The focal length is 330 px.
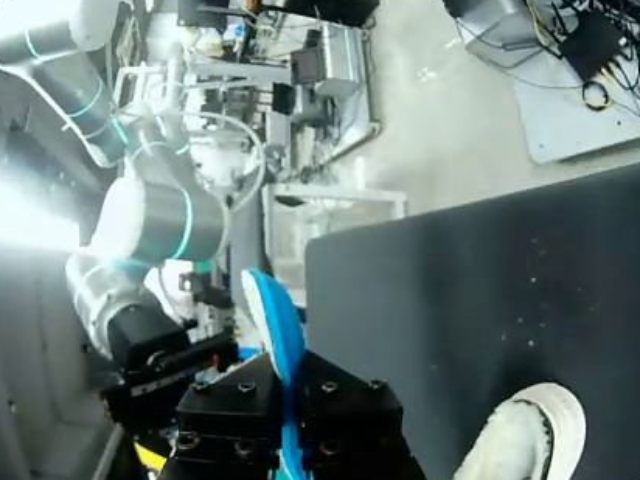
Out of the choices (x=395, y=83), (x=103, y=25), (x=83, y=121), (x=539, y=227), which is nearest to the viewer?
(x=539, y=227)

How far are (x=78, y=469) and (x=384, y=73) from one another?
200.05 inches

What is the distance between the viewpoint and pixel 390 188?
5.608 feet

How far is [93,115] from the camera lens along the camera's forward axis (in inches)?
16.76

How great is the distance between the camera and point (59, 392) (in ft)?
10.046

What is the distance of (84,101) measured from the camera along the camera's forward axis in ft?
1.273

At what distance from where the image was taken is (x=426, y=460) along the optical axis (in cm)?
31.6

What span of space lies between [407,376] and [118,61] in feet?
17.262

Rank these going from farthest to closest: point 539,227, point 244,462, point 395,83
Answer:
point 395,83
point 539,227
point 244,462

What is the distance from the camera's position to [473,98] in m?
1.107

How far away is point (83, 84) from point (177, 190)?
0.810 ft

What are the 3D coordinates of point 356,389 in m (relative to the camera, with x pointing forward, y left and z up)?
(0.087, -0.011, -0.043)

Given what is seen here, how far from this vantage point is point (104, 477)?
2733 mm

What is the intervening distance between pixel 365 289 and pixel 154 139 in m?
0.438

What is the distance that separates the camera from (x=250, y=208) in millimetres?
1487

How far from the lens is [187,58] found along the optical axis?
61.69 inches

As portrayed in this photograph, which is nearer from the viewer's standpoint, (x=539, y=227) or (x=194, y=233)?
(x=539, y=227)

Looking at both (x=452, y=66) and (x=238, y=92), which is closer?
(x=452, y=66)

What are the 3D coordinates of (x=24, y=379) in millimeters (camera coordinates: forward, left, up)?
(2277, 3247, -1600)

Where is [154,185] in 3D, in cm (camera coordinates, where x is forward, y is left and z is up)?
(36.7, 20.4, 6.8)

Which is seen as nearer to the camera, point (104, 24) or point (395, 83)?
point (104, 24)

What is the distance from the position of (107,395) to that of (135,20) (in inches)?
230.42

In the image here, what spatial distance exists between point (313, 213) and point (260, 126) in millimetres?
1494
